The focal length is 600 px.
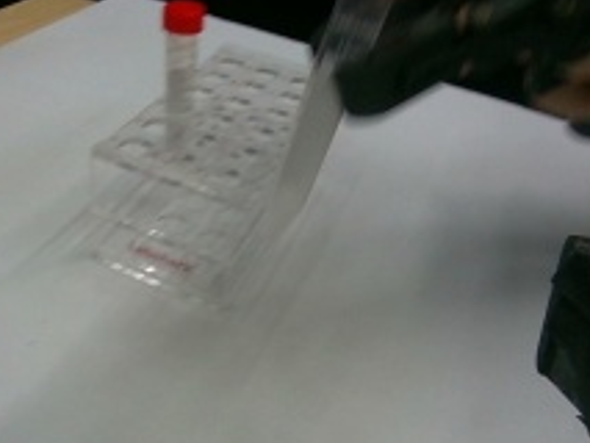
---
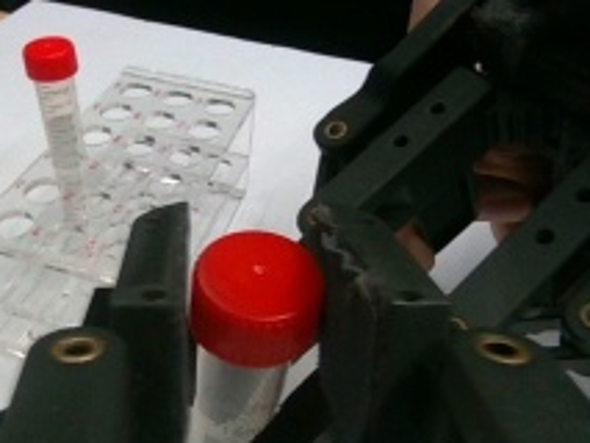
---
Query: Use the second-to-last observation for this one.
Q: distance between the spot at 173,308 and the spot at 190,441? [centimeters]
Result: Approx. 7.7 centimeters.
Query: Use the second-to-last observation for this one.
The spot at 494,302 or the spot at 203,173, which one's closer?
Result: The spot at 203,173.
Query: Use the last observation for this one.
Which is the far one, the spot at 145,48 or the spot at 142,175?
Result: The spot at 145,48.
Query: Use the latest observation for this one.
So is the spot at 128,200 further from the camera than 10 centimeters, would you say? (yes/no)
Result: Yes.
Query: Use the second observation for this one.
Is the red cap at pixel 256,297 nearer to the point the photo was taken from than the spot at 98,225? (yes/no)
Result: Yes.
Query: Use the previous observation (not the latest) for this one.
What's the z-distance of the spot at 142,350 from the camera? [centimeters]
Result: Approx. 28.3 centimeters.
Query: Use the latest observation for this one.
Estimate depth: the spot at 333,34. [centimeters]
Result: Approx. 96.4 centimeters.
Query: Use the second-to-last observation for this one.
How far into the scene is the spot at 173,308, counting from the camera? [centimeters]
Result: Approx. 30.7 centimeters.
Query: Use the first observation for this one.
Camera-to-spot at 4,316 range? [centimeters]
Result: Approx. 27.9 centimeters.
